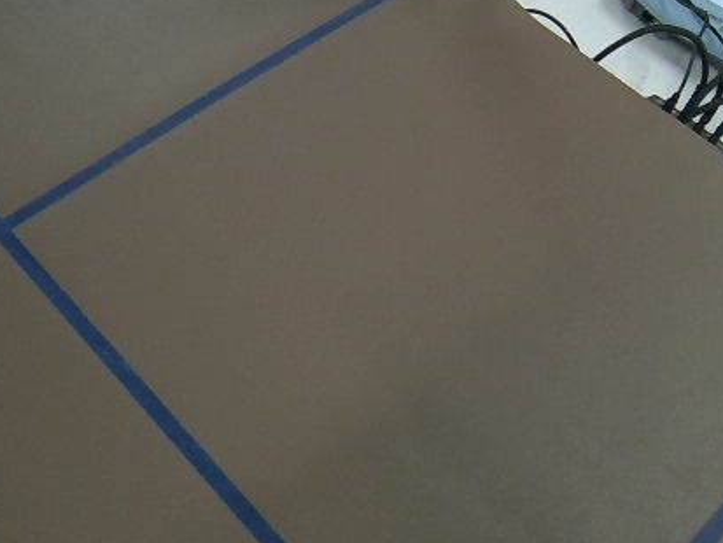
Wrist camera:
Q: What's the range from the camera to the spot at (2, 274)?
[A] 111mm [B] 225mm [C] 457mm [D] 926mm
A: [C] 457mm
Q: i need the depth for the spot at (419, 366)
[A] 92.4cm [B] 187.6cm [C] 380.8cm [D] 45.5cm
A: [D] 45.5cm
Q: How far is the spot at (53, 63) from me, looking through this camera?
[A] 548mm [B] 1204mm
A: [A] 548mm
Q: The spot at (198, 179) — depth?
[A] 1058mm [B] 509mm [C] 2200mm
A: [B] 509mm
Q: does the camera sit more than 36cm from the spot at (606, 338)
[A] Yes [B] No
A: [A] Yes
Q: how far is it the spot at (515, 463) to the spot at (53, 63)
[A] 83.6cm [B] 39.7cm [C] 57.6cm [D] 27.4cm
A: [B] 39.7cm
